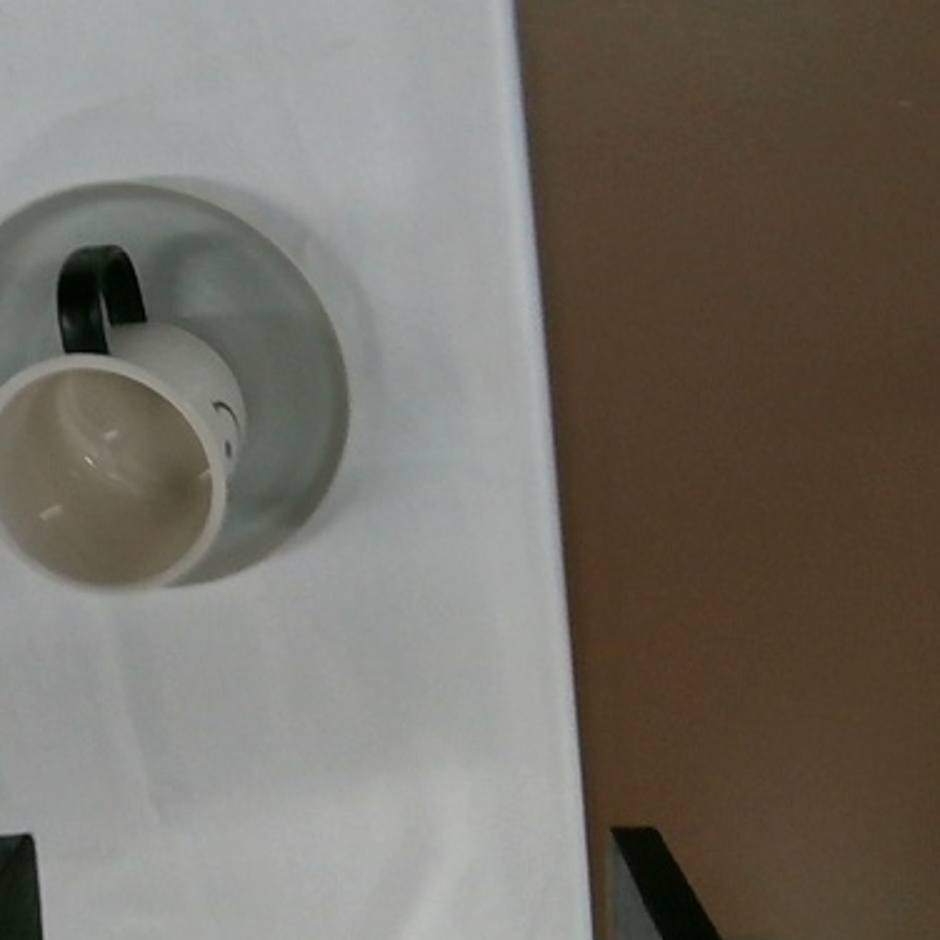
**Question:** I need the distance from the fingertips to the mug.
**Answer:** Roughly 31.6 cm.

